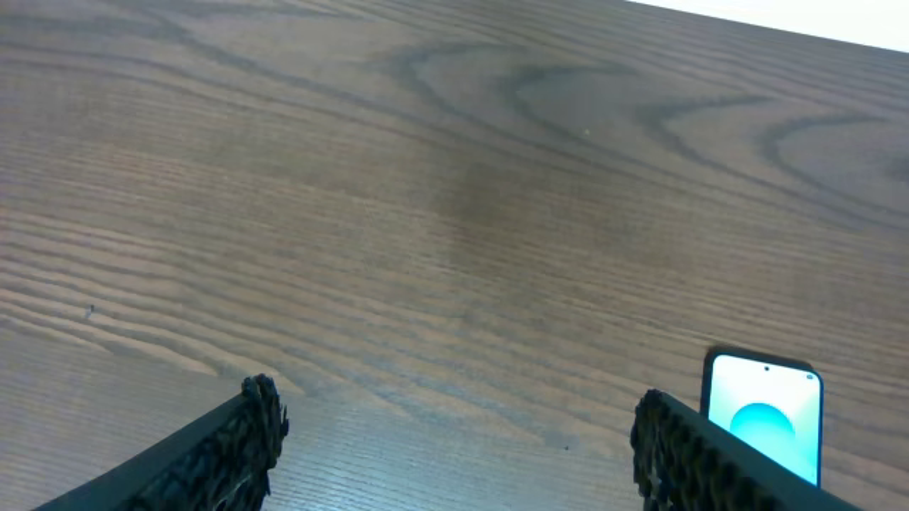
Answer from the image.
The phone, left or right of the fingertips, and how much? 20.0 cm to the right
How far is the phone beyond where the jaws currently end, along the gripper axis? roughly 16.0 cm
